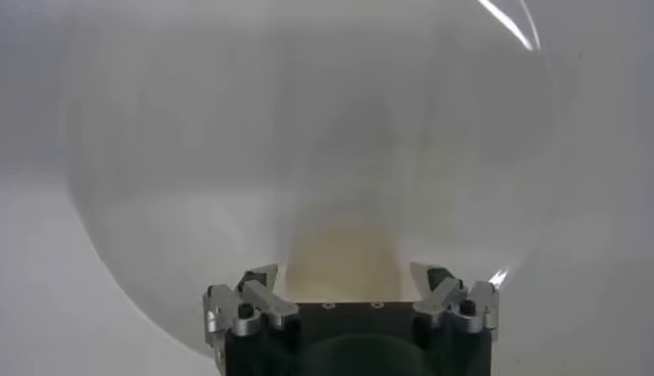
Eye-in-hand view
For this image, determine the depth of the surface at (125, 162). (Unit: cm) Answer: 20.6 cm.
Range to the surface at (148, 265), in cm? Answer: 21.4 cm.
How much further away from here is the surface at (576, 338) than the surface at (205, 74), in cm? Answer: 6.3 cm.
